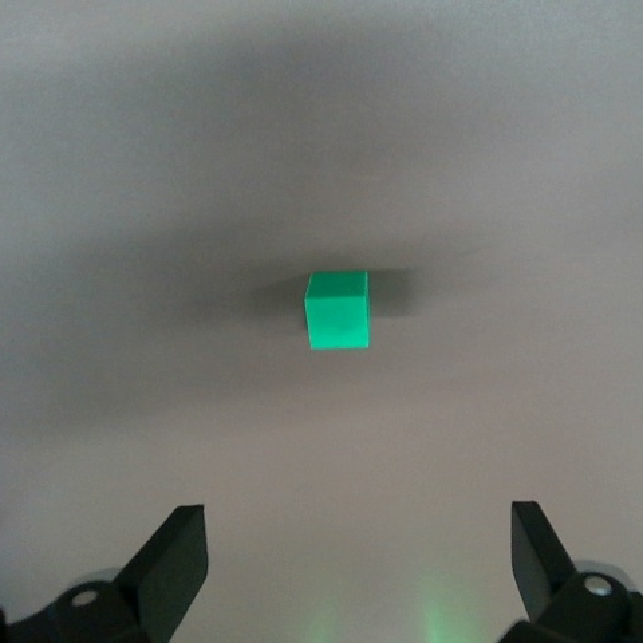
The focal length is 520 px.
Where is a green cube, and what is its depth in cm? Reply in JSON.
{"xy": [335, 298], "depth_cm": 29.9}
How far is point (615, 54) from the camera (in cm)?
26.3
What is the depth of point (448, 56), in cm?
26.3
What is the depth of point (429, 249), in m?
0.32
